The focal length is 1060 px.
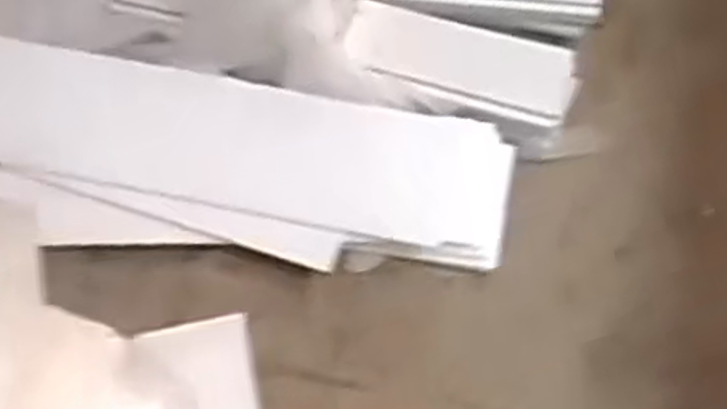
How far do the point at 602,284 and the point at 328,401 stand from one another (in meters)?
0.39

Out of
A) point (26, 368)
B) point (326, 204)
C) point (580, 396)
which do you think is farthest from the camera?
point (326, 204)

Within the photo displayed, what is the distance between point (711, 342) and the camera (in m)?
1.35

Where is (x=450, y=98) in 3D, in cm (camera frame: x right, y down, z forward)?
(11.3, -13.8, 138.5)

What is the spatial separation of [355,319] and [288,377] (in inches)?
4.46

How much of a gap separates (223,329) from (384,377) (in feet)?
0.80

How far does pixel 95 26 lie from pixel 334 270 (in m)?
0.49

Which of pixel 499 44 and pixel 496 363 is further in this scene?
pixel 499 44

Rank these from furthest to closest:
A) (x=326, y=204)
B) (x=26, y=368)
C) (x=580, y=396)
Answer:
(x=326, y=204) > (x=580, y=396) > (x=26, y=368)

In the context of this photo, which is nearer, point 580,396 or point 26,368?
point 26,368

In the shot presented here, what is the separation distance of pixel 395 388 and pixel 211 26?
0.54 meters

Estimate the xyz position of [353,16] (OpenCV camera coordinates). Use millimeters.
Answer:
(-12, -252, 1434)

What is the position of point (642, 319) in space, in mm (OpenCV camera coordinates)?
(360, 149, 1350)

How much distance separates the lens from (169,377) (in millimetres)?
1105

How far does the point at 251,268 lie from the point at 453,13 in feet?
1.46

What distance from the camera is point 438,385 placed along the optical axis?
133.4 cm

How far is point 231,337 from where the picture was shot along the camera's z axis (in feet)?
3.89

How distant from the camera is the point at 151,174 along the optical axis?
1.48 m

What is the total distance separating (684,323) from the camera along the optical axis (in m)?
1.35

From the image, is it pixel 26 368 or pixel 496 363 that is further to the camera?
pixel 496 363

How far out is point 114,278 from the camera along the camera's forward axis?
1340mm

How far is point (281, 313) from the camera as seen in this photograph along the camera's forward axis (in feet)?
4.42

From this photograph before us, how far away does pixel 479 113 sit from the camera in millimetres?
1378
